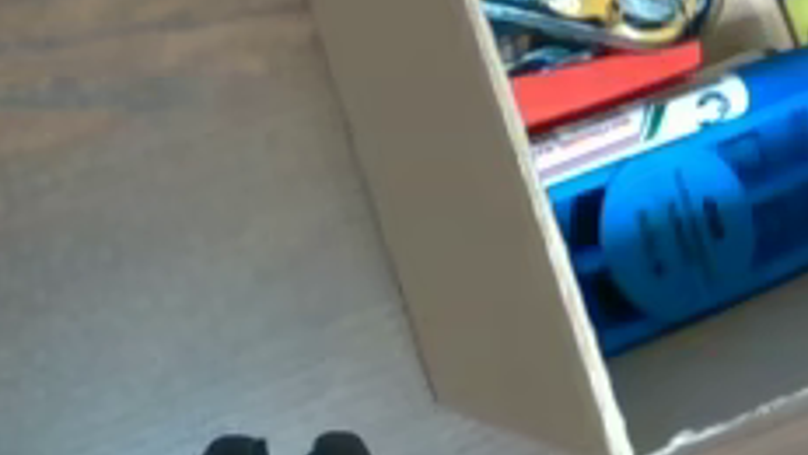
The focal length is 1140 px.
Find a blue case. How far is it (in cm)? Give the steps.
Location: (701, 218)
Edges: (689, 136), (758, 293)
Size in the image = sqrt((758 - 689)^2 + (293 - 136)^2) = 171 px
Real size ≈ 5.3 cm
Distance = focal length * real size / size in the image = 1140 * 5.3 / 171 = 35.3 cm
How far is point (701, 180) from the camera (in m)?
0.347
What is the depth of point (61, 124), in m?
0.324
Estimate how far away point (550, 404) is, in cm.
26.9
